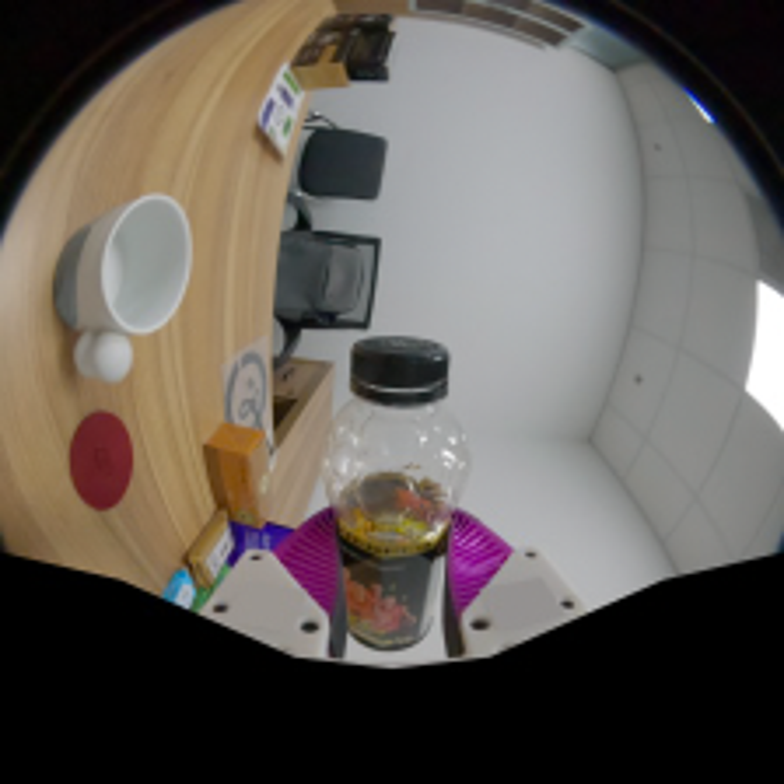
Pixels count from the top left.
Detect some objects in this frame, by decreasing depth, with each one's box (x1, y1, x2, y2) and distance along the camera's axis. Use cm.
black office chair: [273, 196, 382, 368]; 108.3 cm
black office chair: [298, 112, 388, 200]; 107.7 cm
white printed paper: [224, 336, 276, 469]; 49.5 cm
purple package: [228, 522, 294, 567]; 44.2 cm
orange box: [203, 424, 270, 525]; 36.2 cm
brown small box: [186, 511, 234, 588]; 31.1 cm
blue package: [164, 567, 196, 609]; 24.0 cm

